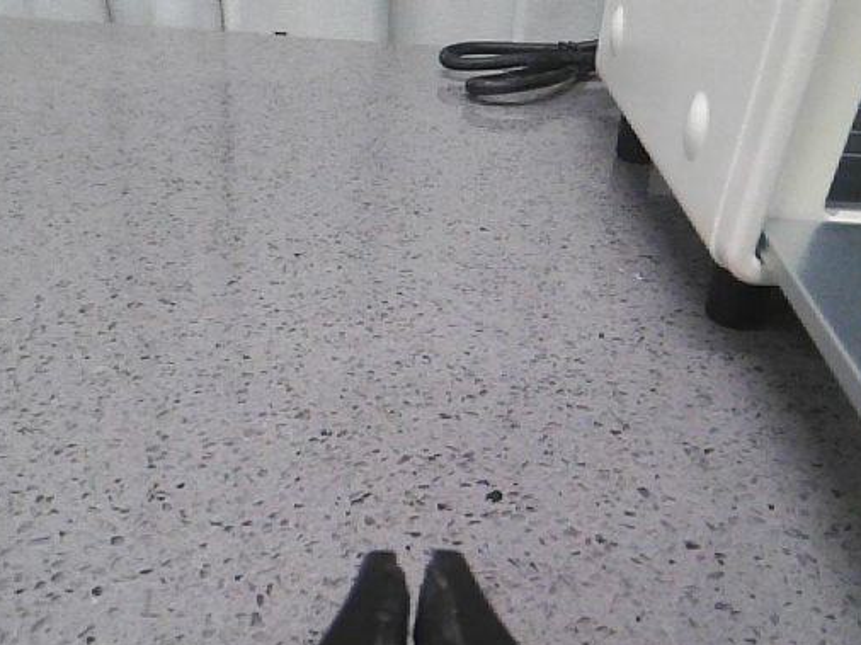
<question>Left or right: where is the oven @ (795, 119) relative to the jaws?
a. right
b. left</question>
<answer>a</answer>
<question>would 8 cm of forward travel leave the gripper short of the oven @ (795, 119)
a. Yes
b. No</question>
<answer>a</answer>
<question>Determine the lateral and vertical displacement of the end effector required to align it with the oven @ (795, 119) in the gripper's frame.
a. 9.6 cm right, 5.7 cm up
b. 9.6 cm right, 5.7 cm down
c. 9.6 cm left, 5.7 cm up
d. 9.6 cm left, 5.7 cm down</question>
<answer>a</answer>
